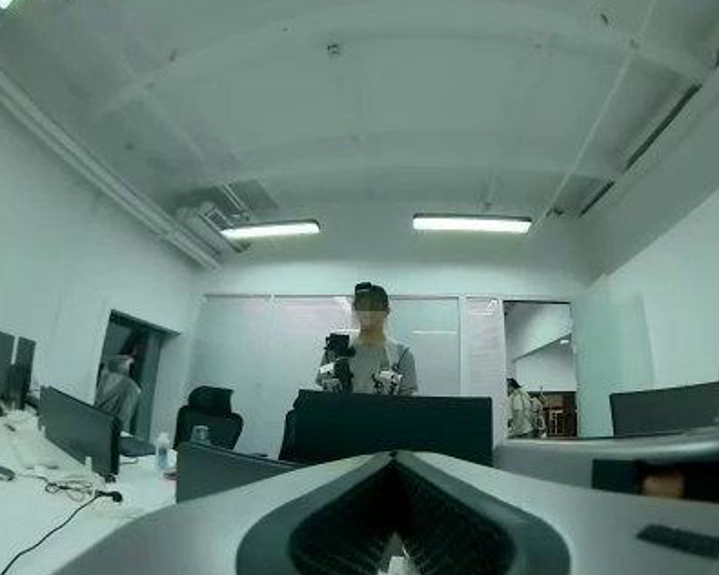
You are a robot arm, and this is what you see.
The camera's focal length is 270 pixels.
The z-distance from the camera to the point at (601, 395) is 2.0 metres.
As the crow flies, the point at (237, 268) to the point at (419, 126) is 2.9 metres.
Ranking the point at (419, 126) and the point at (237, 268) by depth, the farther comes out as the point at (237, 268).
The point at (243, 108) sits 2.4 metres from the camera.
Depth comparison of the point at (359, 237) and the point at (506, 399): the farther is the point at (359, 237).
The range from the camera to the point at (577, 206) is 3.0 metres.
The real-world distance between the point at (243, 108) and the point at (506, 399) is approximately 3.9 metres.
